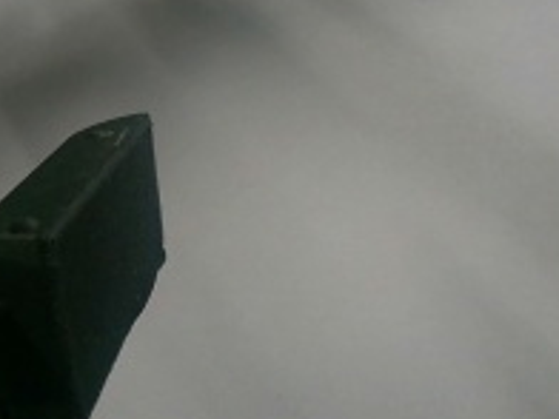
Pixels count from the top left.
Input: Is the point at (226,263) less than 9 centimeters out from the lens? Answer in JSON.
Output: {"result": false}
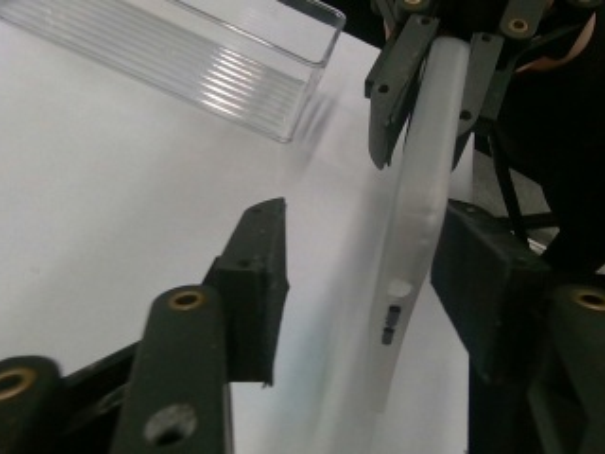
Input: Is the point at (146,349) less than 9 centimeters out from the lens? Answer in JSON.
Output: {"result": true}
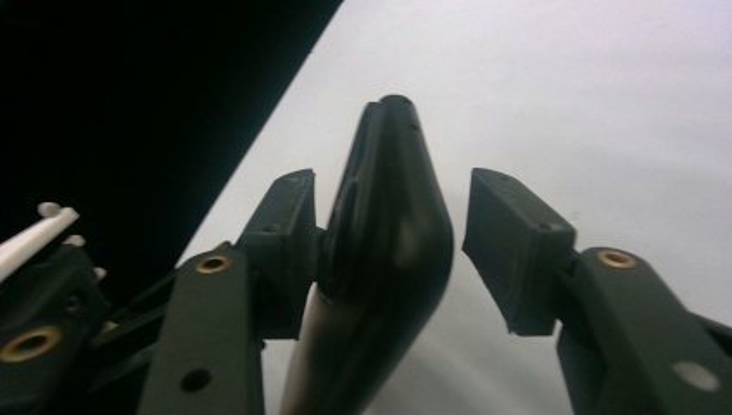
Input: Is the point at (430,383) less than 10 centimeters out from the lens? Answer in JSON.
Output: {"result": false}
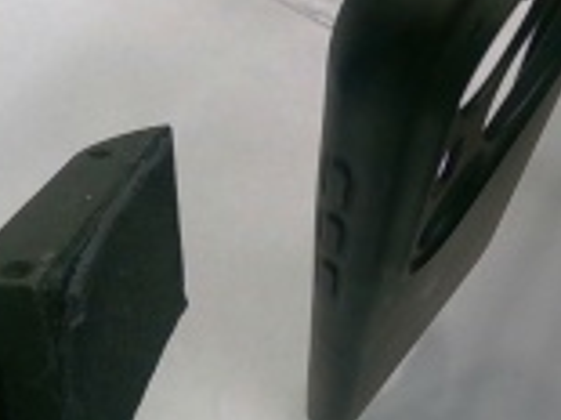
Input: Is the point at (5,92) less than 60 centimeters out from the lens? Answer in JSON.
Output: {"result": true}
